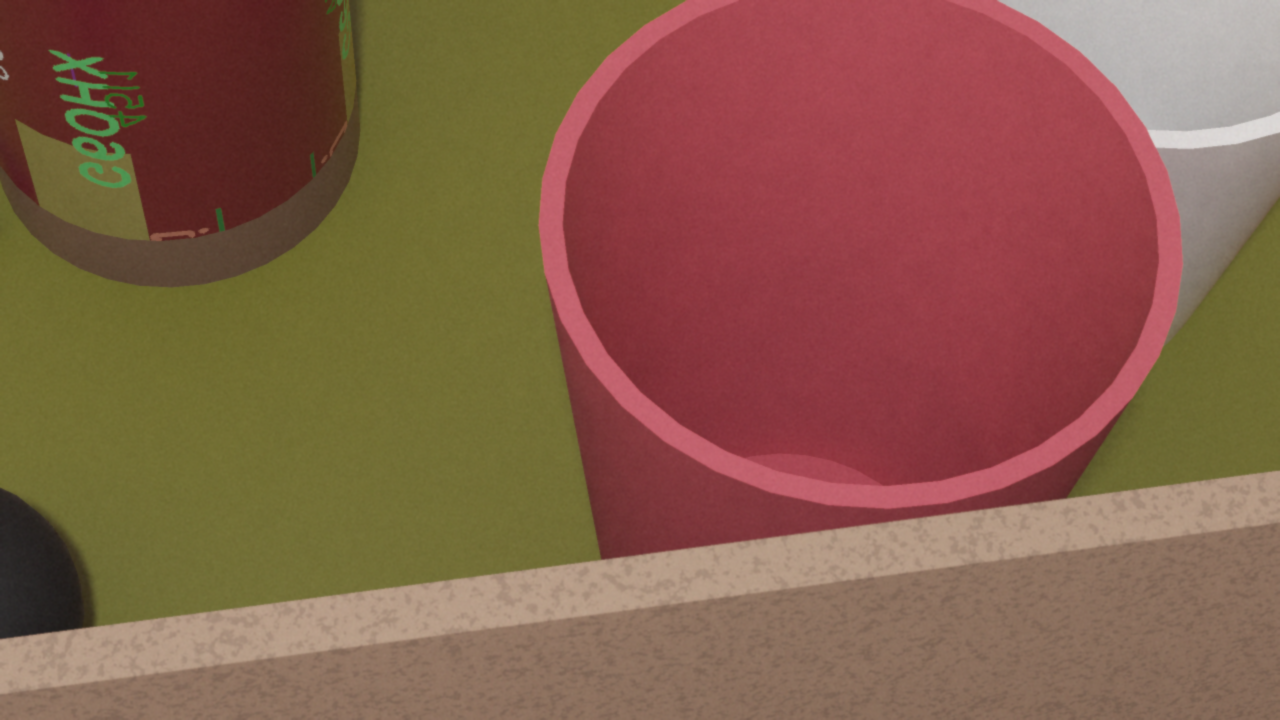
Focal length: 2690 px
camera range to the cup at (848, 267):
41 centimetres
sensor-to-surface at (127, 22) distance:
40 centimetres
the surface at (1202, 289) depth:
44 centimetres
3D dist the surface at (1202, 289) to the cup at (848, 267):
7 centimetres
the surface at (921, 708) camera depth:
28 centimetres
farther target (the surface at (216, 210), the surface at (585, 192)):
The surface at (216, 210)
